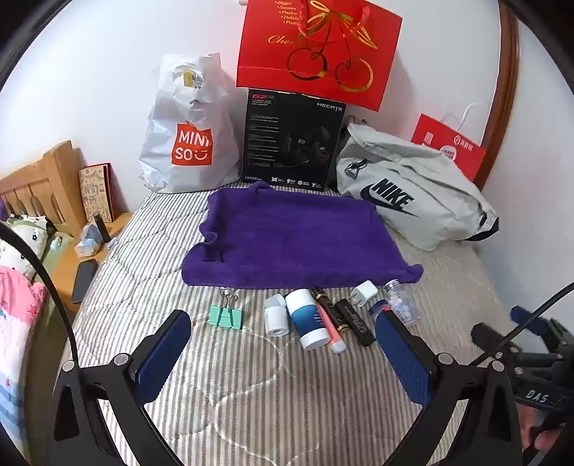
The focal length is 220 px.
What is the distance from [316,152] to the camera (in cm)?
47.0

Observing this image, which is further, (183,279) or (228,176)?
(228,176)

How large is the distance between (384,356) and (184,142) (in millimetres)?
503

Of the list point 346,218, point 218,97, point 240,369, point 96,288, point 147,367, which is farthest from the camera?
point 346,218

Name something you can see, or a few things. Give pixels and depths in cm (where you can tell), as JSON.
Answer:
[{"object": "green binder clip", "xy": [225, 315], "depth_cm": 26.4}, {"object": "pink tube", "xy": [332, 328], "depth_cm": 27.2}, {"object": "white charger", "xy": [363, 294], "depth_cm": 30.3}, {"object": "purple towel", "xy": [294, 236], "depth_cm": 39.9}, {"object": "clear pill bottle", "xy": [400, 304]}, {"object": "blue-and-white bottle", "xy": [311, 319], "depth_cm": 25.5}]

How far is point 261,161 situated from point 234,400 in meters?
0.471

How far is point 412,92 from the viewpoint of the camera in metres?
0.408

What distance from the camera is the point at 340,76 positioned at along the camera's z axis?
13.02 inches

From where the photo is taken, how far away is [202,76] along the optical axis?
255 mm

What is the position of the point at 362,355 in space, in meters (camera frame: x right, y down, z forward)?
(0.105, 0.142, 0.257)

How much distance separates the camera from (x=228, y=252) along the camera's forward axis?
349 millimetres

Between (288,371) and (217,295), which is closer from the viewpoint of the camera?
(288,371)

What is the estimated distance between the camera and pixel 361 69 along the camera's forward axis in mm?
314

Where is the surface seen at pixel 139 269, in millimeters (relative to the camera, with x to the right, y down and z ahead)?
(-239, 34, 306)

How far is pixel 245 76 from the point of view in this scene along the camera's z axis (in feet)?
1.118

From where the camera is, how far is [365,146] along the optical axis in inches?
16.22

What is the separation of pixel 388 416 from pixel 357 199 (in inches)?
17.71

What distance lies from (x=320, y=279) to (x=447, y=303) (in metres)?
0.273
